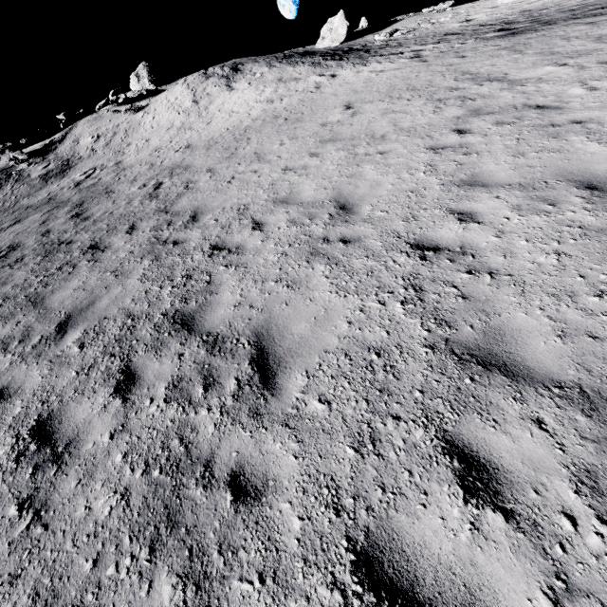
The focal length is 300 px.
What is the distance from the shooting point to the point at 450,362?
3254 millimetres

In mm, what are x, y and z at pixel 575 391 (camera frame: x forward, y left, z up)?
(2762, -2473, -798)

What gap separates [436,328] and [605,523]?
2014 millimetres

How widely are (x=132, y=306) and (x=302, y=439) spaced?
4.15 meters

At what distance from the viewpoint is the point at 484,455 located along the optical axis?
2.55 m

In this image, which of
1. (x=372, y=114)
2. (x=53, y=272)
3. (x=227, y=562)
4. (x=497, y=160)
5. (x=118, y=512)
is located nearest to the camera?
(x=227, y=562)

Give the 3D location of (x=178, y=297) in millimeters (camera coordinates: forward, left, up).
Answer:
(5410, 2223, 110)

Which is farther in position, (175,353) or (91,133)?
(91,133)

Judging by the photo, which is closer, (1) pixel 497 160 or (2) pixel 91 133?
(1) pixel 497 160

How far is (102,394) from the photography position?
4027mm

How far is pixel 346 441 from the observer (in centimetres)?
289

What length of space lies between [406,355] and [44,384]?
5.04m

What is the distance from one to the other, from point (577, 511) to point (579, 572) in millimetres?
368

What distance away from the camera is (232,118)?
17.4 m

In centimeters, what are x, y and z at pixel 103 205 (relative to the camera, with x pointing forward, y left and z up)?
(1115, 733, 361)

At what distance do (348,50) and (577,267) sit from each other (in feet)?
94.7

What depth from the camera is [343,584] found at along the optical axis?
217 cm

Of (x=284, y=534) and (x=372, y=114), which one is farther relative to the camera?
(x=372, y=114)

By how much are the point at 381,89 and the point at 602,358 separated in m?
14.5

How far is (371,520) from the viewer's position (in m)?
2.40

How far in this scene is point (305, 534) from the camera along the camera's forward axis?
243 cm

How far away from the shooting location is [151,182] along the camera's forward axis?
12.0 metres

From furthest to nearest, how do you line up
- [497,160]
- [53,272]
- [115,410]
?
1. [53,272]
2. [497,160]
3. [115,410]
